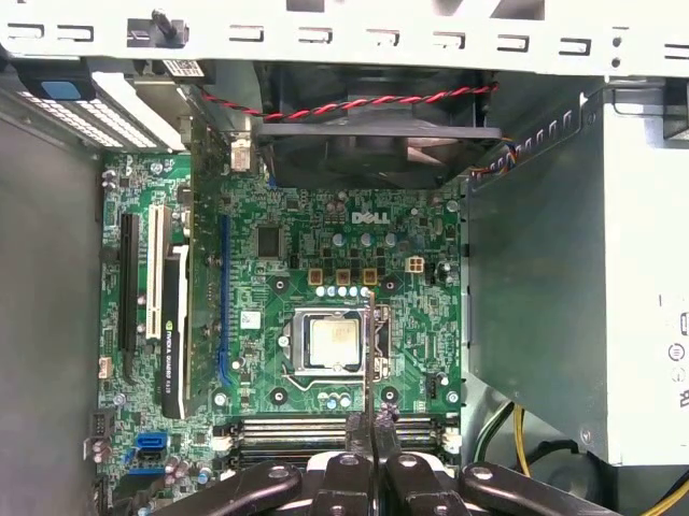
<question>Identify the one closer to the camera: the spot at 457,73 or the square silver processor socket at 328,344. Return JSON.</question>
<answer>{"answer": "spot at 457,73"}</answer>
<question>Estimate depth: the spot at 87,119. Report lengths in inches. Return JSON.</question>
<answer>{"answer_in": 9.0}</answer>
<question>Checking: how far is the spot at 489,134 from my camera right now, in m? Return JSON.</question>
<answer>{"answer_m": 0.153}</answer>
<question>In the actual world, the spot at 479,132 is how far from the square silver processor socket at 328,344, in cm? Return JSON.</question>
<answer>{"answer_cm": 17.7}</answer>
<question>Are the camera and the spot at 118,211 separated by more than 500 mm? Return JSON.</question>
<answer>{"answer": false}</answer>
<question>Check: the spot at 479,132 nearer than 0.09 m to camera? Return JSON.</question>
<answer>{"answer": false}</answer>
